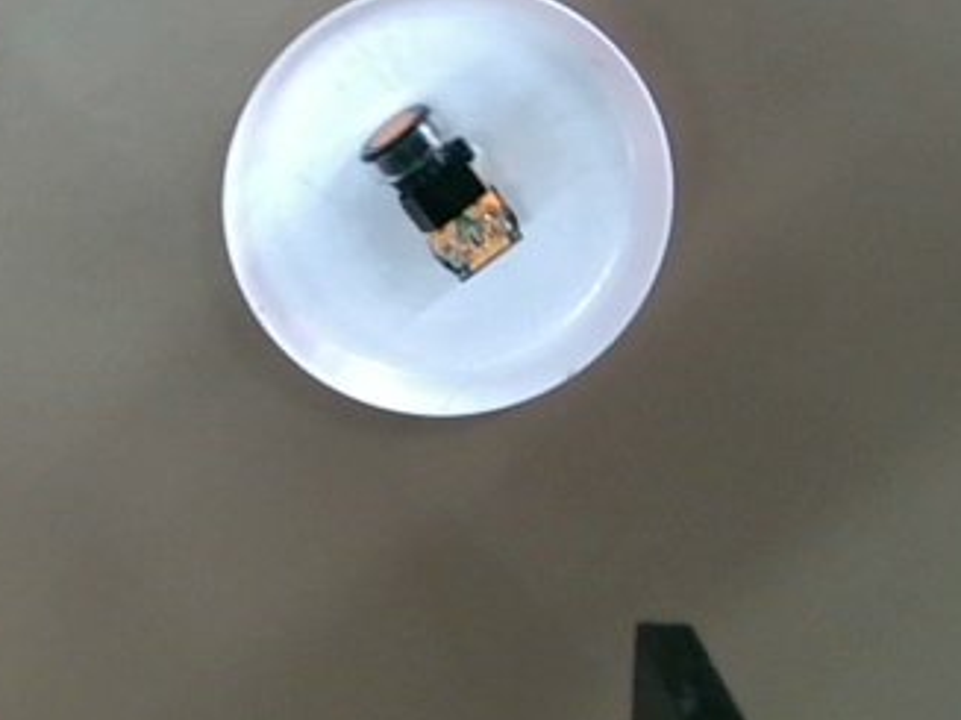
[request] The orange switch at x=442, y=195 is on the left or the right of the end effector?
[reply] Right, judging by the image.
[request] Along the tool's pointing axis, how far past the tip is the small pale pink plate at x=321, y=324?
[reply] The small pale pink plate at x=321, y=324: 32.9 centimetres.
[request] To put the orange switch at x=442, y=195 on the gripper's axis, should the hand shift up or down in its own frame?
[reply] Move the gripper up.
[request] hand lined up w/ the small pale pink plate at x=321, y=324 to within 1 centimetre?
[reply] No
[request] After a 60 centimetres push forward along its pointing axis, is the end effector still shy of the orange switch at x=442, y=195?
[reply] No
